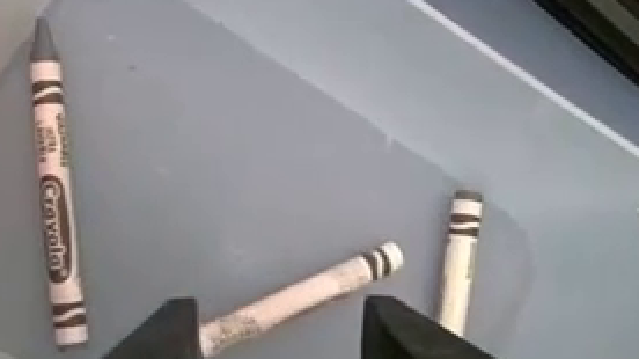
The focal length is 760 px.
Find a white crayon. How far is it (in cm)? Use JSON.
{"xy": [47, 91], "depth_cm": 20.1}
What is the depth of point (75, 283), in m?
0.200
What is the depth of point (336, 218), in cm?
22.2
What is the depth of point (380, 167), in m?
0.225
